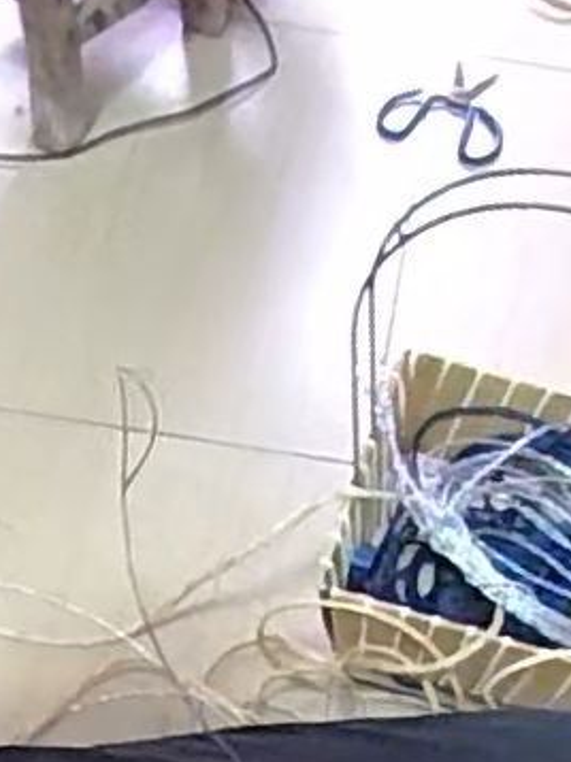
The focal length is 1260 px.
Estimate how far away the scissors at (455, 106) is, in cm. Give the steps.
Opposite edges: (374, 126), (502, 126)
Actual size across the view ~ 13.5 cm
Apparent size = 502 - 374 = 128 px
Depth = focal length * actual size / apparent size = 1260 * 13.5 / 128 = 132.9 cm
